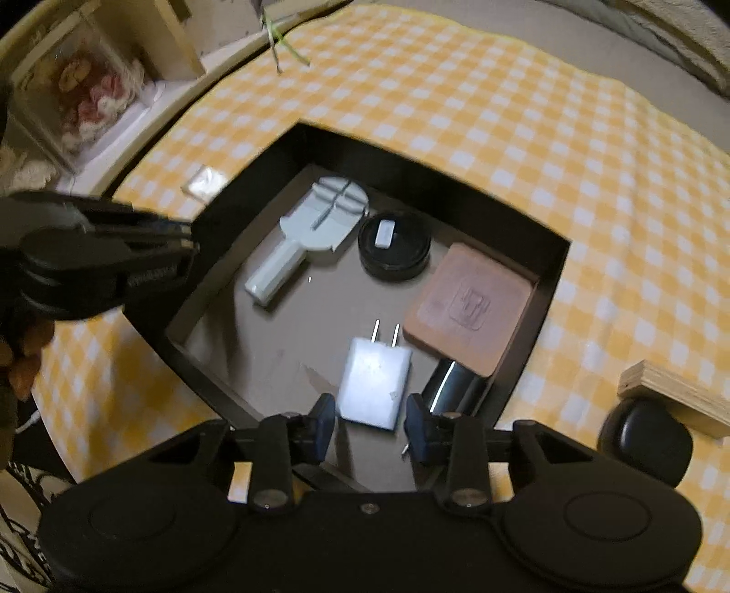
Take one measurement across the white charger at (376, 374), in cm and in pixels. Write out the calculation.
Real size ≈ 3.7 cm
Opposite edges: (344, 366), (408, 382)
Size in the image = √((408 - 344)² + (382 - 366)²) = 66 px
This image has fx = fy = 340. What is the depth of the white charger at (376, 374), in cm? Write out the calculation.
Distance = focal length · real size / size in the image = 340 · 3.7 / 66 = 19.1 cm
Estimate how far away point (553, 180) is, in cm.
26.2
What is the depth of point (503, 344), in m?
0.198
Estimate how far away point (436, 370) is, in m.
0.198
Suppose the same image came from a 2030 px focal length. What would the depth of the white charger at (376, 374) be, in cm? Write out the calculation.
Distance = focal length · real size / size in the image = 2030 · 3.7 / 66 = 113.8 cm
